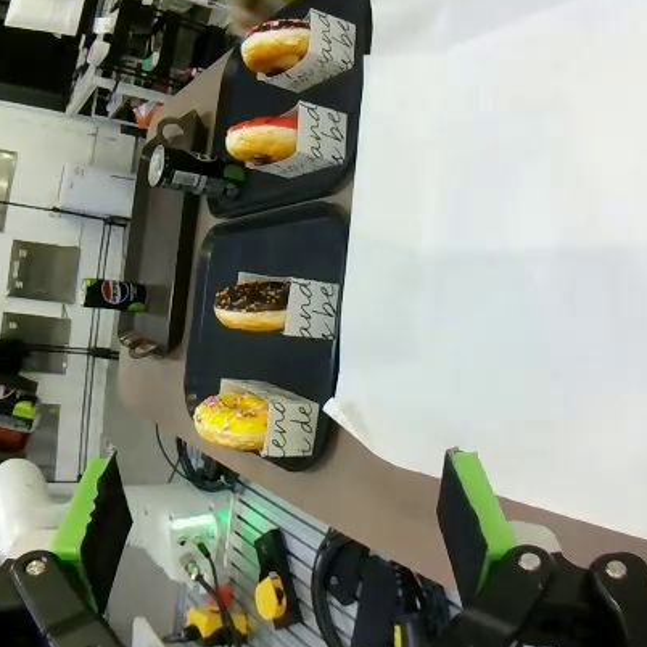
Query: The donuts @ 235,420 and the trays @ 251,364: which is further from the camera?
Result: The farther one is the trays.
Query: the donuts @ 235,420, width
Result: About 2.1 inches, judging by the image.
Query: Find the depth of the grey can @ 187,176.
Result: Roughly 26.9 inches from the viewpoint.
